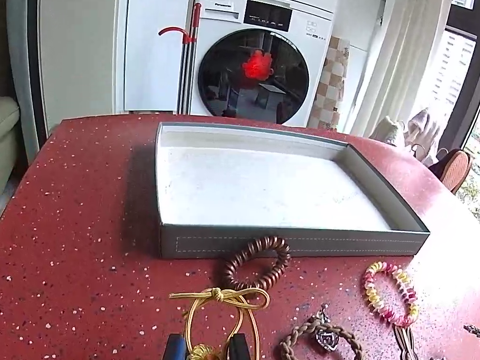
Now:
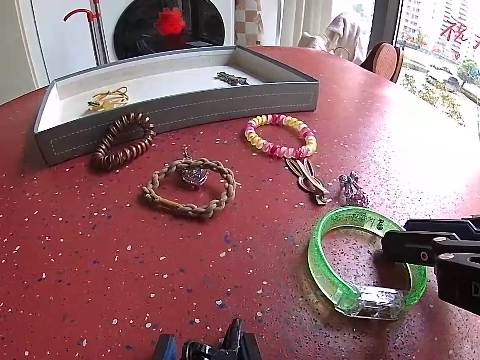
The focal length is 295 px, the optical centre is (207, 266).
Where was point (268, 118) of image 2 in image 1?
[382, 265]
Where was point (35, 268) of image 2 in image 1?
out of view
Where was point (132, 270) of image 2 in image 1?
out of view
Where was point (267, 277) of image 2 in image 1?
out of view
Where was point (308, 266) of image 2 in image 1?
out of view
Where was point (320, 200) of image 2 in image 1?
out of view
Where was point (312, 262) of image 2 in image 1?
out of view
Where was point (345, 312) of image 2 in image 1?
out of view
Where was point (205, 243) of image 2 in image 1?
out of view
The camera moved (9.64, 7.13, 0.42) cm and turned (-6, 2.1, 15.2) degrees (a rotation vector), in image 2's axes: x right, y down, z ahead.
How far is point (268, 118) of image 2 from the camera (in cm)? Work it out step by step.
In image 1: (382, 265)
Lens distortion: too large to triangulate
Depth by eye ≈ 25.4 cm
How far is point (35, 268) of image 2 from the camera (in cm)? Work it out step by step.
In image 1: out of view, so can't triangulate
Depth by eye ≈ 16.3 cm
